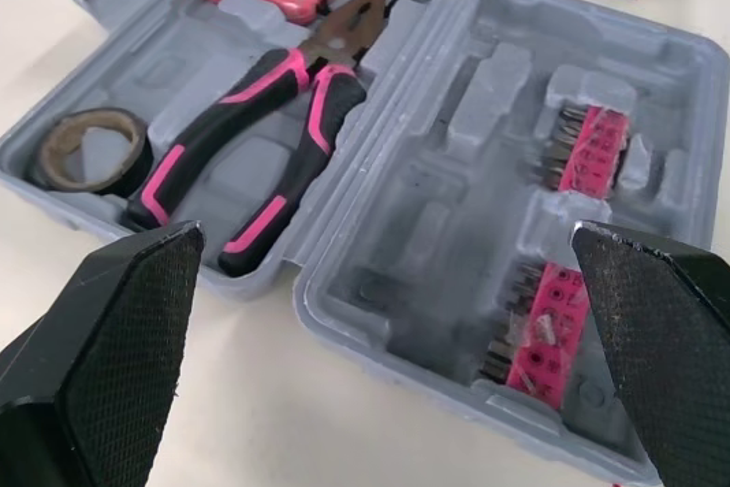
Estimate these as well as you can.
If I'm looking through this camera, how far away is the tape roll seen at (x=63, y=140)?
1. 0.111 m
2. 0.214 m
2
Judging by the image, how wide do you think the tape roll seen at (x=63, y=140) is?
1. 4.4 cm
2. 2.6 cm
1
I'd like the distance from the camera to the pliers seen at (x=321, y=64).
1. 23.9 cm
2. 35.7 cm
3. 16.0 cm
1
